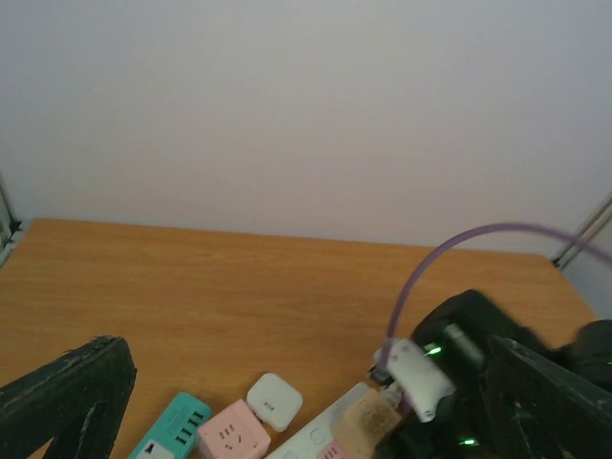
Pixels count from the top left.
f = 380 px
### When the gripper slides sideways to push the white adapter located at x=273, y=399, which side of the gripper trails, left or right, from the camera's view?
right

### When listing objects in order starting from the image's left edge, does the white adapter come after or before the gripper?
before

